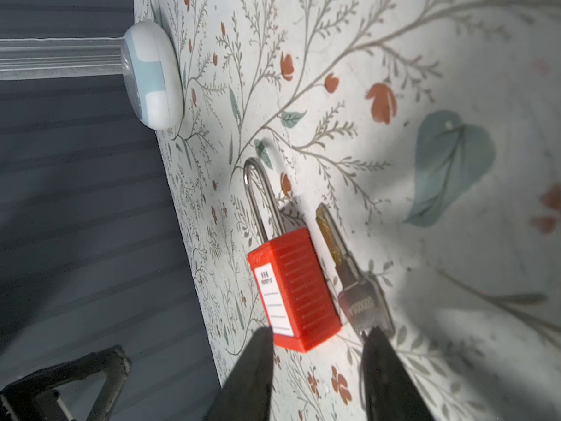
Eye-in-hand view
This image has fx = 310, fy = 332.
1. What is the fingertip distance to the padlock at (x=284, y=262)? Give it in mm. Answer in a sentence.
I'd put it at 43 mm.
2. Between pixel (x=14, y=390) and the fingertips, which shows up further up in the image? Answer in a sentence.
In the image, the fingertips appear further up.
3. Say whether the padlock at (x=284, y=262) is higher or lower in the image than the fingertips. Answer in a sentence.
In the image, the padlock at (x=284, y=262) appears higher than the fingertips.
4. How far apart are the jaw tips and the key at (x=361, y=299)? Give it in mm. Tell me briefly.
Looks like 30 mm.
